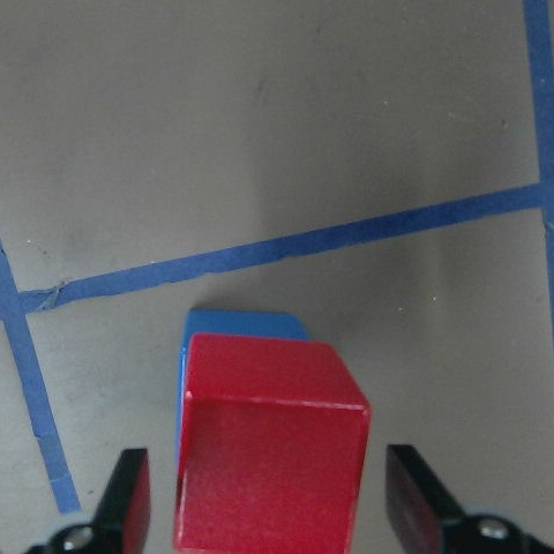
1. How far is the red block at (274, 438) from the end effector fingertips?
roughly 2.4 cm
